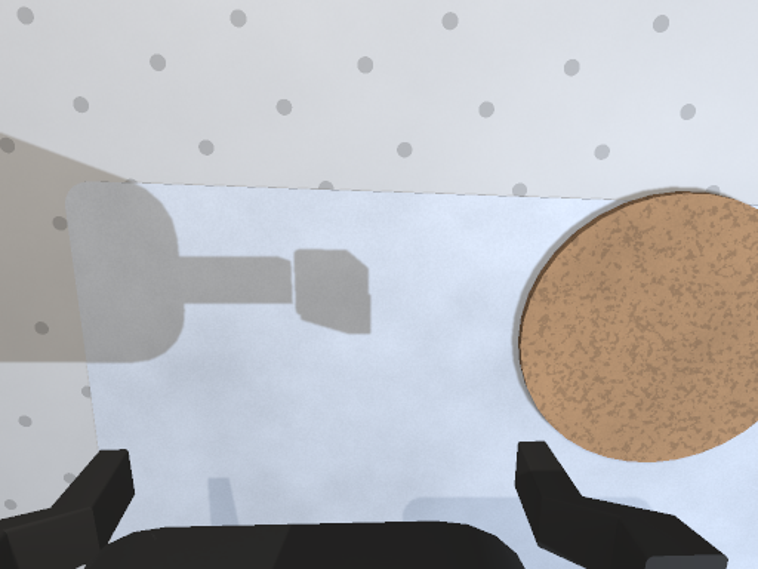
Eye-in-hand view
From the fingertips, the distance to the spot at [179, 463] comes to 103 millimetres.
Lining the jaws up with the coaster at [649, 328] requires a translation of 107 millimetres to the right and 11 millimetres up.
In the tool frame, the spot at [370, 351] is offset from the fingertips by 12 millimetres to the right, 1 millimetre up and 67 millimetres forward.
